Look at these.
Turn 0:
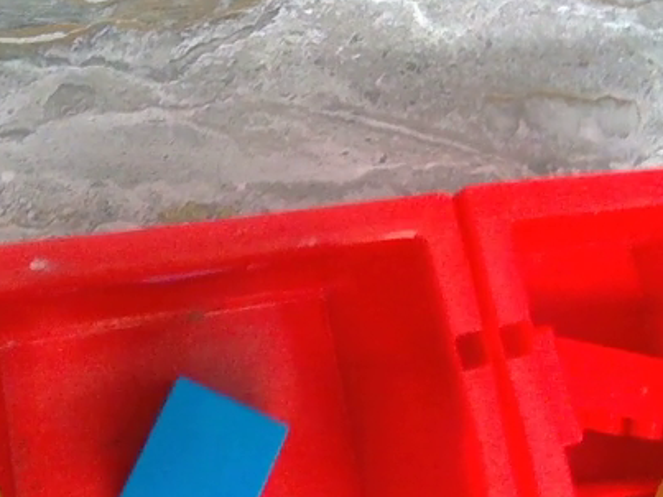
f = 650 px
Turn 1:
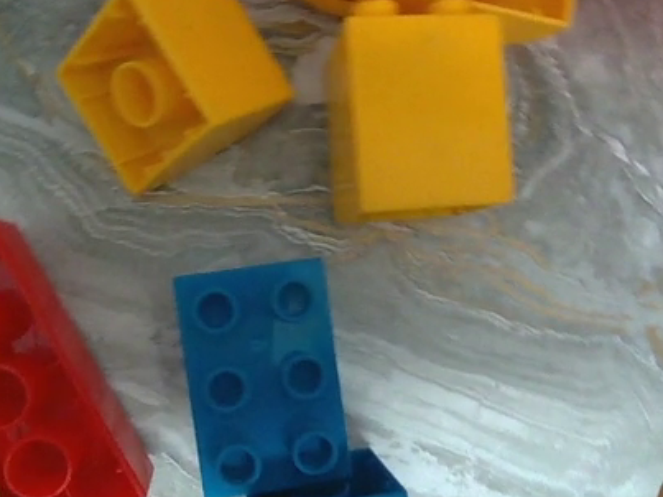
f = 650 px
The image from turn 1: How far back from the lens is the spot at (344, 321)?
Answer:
The scene depth at the spot at (344, 321) is 157 millimeters.
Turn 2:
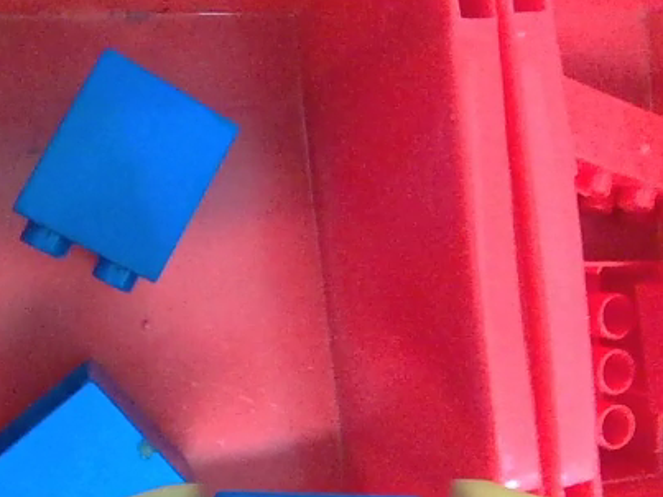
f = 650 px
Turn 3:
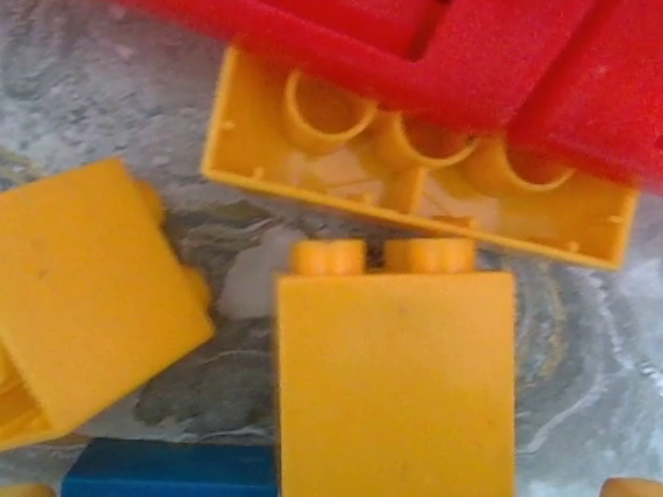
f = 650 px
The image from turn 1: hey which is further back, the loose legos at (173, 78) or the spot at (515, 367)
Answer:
Of the loose legos at (173, 78) and the spot at (515, 367), the more remote from the camera is the spot at (515, 367).
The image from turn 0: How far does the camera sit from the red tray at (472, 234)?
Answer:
In camera coordinates, the red tray at (472, 234) has a depth of 139 millimeters.
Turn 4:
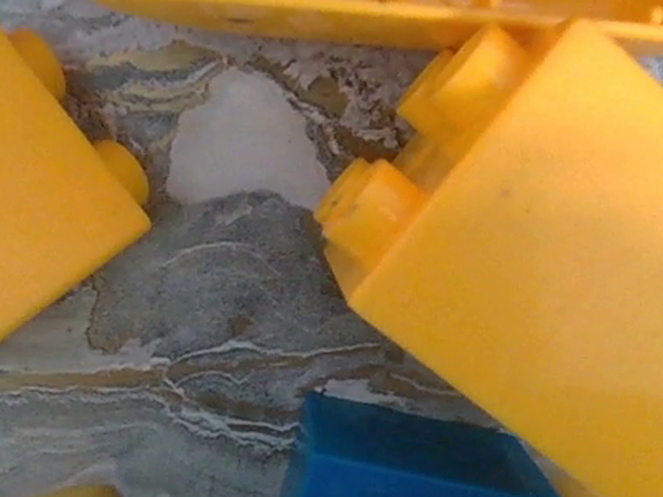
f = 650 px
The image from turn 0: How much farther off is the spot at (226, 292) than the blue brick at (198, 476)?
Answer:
The depth gap between the blue brick at (198, 476) and the farther spot at (226, 292) is 36 millimeters.
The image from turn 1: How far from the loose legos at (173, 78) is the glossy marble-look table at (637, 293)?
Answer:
The direct distance between the glossy marble-look table at (637, 293) and the loose legos at (173, 78) works out to 128 millimeters.
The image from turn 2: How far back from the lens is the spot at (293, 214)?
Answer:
The z-distance from the camera to the spot at (293, 214) is 176 millimeters.
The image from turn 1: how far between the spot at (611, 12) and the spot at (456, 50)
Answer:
Between the spot at (611, 12) and the spot at (456, 50), the distance is 68 millimeters.
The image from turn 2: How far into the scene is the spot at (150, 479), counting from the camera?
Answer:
The range from the camera to the spot at (150, 479) is 133 millimeters.
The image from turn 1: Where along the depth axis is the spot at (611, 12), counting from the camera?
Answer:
Along the camera's viewing axis, the spot at (611, 12) is 172 millimeters out.
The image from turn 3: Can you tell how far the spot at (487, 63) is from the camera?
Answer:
The spot at (487, 63) lies at roughly 76 millimeters from the camera.
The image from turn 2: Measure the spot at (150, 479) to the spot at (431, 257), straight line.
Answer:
From the spot at (150, 479) to the spot at (431, 257) it is 75 millimeters.
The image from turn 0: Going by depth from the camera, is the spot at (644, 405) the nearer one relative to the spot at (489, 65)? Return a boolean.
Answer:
True
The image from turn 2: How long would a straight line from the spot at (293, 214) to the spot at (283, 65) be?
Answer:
A straight line from the spot at (293, 214) to the spot at (283, 65) would be 40 millimeters long.
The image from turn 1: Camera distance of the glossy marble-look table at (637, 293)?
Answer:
The distance between the camera and the glossy marble-look table at (637, 293) comes out to 171 millimeters.
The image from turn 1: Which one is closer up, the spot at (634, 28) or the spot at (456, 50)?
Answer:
For the spot at (634, 28) versus the spot at (456, 50), closer to the camera is the spot at (456, 50).
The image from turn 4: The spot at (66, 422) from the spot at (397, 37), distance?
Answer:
The direct distance between the spot at (66, 422) and the spot at (397, 37) works out to 67 millimeters.
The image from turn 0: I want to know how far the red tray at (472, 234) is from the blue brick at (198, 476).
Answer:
The Euclidean distance from the red tray at (472, 234) to the blue brick at (198, 476) measures 88 millimeters.
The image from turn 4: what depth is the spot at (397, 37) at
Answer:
The picture puts the spot at (397, 37) at a depth of 73 millimeters.
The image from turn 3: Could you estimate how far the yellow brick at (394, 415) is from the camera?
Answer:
From the lens, the yellow brick at (394, 415) is about 84 millimeters away.
